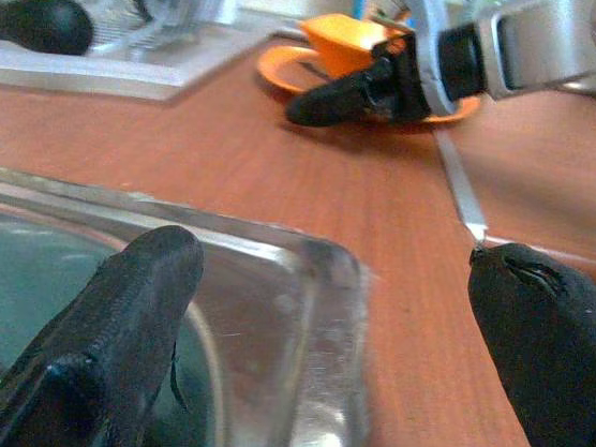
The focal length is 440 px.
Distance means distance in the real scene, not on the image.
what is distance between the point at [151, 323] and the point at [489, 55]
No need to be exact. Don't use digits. twenty-six centimetres
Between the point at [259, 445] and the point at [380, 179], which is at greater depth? the point at [380, 179]
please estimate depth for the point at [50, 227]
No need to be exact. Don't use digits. twenty centimetres
